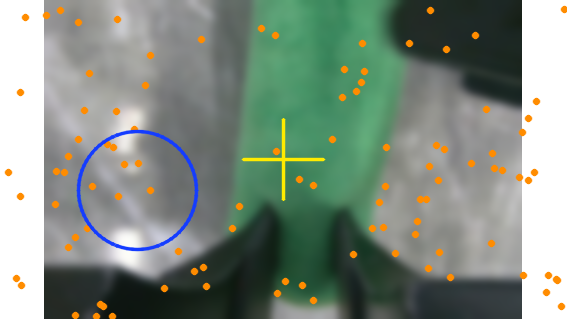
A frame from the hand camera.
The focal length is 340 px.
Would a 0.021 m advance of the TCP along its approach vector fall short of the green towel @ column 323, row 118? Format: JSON {"estimate": false}
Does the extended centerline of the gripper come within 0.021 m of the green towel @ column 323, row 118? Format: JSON {"estimate": false}
